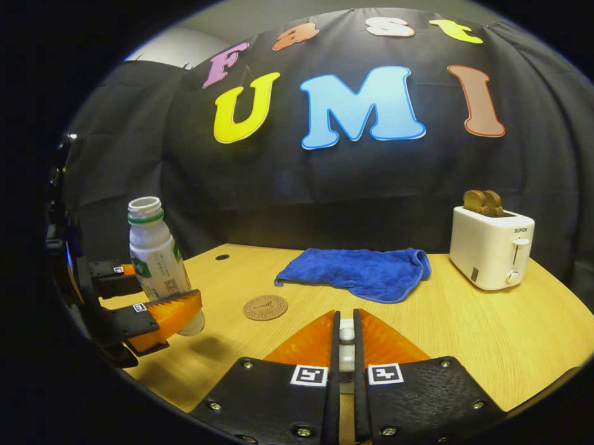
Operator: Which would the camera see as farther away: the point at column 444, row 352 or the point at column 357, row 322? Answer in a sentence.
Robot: Between the point at column 357, row 322 and the point at column 444, row 352, the one that lies farther from the camera is the point at column 444, row 352.
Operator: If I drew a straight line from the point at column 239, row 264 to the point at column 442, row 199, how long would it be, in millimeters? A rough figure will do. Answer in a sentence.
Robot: The direct distance between the point at column 239, row 264 and the point at column 442, row 199 works out to 663 millimeters.
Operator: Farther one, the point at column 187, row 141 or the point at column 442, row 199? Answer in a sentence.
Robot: In this photo, of the point at column 187, row 141 and the point at column 442, row 199, the more distant one is the point at column 187, row 141.
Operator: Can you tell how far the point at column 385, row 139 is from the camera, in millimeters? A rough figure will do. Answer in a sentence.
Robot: The picture puts the point at column 385, row 139 at a depth of 489 millimeters.
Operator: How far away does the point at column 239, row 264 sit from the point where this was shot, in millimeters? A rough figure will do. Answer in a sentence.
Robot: The picture puts the point at column 239, row 264 at a depth of 640 millimeters.
